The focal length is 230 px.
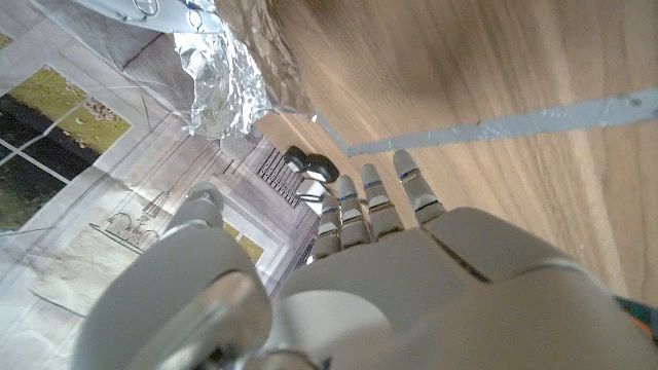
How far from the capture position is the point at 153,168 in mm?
422

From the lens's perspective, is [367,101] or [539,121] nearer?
[539,121]

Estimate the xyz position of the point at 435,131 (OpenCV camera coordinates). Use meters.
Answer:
(0.105, -0.052, 0.216)

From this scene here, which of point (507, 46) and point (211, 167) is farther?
point (211, 167)

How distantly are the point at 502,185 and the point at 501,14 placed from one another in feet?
0.461

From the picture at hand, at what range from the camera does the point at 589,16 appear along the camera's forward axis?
0.108 metres

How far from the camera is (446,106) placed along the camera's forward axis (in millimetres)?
189

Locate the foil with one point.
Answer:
[222,83]

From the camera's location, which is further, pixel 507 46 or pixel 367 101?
pixel 367 101

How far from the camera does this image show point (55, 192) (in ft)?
1.163

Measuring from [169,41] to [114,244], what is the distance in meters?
0.366

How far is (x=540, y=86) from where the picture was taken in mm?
140

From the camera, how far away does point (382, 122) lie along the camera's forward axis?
0.252 metres

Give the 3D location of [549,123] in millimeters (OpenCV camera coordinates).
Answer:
(149, -41, 152)

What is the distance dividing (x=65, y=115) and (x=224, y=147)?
0.800 ft

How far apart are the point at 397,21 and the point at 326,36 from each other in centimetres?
7.3

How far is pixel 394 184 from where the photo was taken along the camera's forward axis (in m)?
0.339

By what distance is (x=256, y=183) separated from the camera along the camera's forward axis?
538 millimetres
